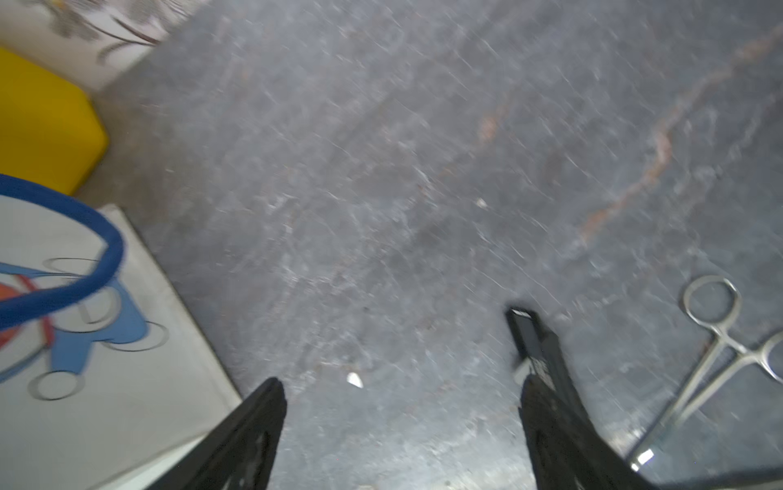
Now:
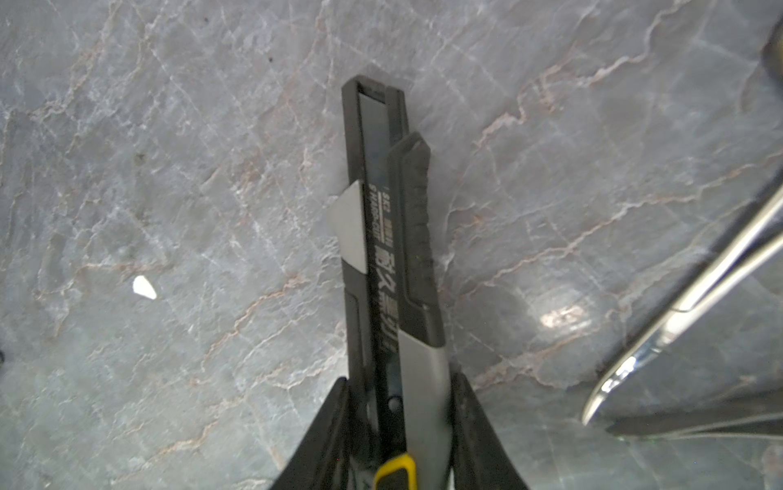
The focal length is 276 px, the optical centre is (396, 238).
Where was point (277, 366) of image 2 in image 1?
[432, 438]
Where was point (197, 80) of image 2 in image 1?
[403, 277]
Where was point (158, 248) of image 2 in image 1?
[367, 358]
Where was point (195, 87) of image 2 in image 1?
[401, 280]
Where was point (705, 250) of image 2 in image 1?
[673, 393]
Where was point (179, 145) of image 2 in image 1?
[389, 306]
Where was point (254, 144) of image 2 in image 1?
[430, 311]
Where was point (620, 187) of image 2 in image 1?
[623, 355]
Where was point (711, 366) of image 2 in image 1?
[691, 461]
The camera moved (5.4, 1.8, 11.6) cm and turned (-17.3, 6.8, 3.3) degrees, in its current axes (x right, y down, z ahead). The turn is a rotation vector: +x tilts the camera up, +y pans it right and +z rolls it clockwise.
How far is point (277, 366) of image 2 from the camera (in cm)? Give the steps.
Match in image 1: (432, 438)
Lens distortion: small, but non-square pixels can throw off triangulation
Estimated depth: about 11.2 cm
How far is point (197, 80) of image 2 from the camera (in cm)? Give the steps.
Match in image 1: (403, 277)
Lens distortion: small, but non-square pixels can throw off triangulation
Estimated depth: about 10.4 cm
